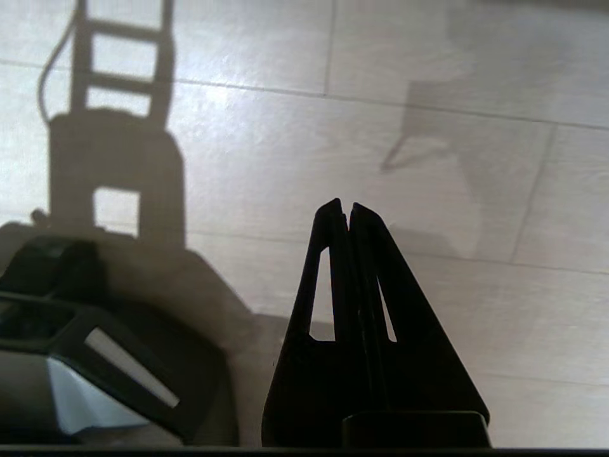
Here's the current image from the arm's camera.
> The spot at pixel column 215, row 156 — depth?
It's 53.1 centimetres away.
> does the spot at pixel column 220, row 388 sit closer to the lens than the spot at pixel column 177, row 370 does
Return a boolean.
false
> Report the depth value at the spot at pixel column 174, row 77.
49.7 centimetres.
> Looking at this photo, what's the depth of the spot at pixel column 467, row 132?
49.6 centimetres.
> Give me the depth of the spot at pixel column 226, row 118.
Estimated at 51.1 centimetres.
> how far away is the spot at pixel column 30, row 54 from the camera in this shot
49.7 centimetres, roughly.
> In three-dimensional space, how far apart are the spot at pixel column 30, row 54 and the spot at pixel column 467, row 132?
My estimate is 53.8 centimetres.
